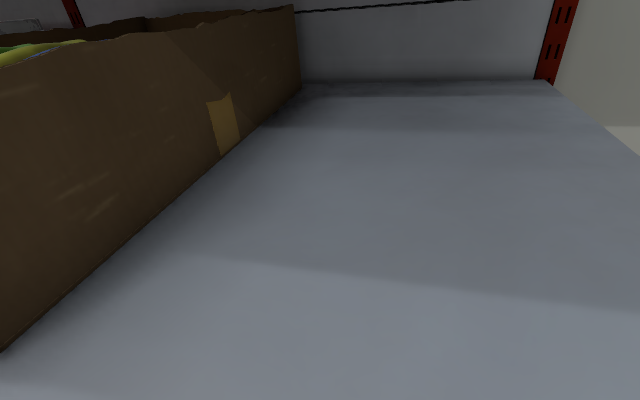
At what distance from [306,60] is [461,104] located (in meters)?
0.300

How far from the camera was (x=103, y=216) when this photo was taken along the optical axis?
0.228 m

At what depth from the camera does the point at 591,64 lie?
0.542m

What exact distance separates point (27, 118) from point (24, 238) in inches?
2.62

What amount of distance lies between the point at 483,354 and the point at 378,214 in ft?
0.401

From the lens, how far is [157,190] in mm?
275

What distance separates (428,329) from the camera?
6.59 inches

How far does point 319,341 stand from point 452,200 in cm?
16.1

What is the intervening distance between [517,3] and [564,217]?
417 millimetres

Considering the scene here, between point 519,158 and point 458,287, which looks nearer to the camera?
point 458,287

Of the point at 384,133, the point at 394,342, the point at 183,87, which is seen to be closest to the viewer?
the point at 394,342

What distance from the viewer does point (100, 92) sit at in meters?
0.219

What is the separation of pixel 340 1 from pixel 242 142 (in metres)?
0.324

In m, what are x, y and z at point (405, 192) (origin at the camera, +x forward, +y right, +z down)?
(0.278, 0.073, -0.006)

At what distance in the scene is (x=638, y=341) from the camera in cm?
15.4

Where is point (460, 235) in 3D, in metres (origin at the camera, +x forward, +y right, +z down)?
(0.226, 0.098, 0.025)

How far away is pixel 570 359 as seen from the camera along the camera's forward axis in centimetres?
14.9

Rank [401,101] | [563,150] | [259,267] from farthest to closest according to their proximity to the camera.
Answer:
[401,101] > [563,150] > [259,267]

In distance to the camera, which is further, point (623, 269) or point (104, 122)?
point (104, 122)

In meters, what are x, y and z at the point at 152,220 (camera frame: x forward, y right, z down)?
(0.273, -0.141, 0.017)

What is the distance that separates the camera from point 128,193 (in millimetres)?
247

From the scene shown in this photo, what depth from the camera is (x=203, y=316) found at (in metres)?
0.186

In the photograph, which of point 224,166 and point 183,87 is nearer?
point 183,87
